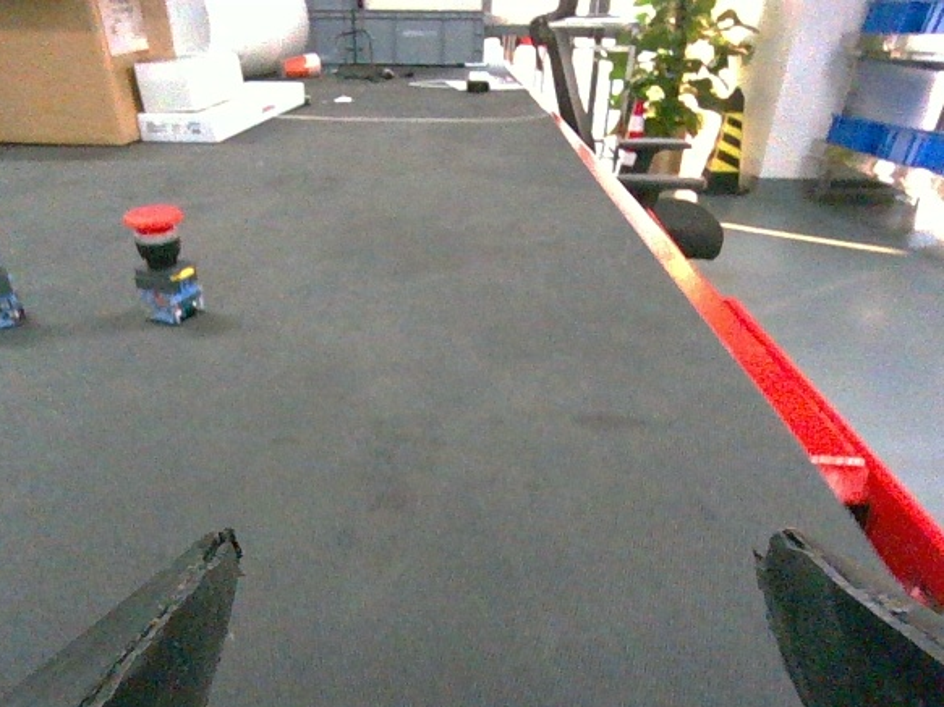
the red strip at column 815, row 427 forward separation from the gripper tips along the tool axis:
10.0 inches.
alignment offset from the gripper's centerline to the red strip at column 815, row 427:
Right 8.4 inches; down 5.4 inches.
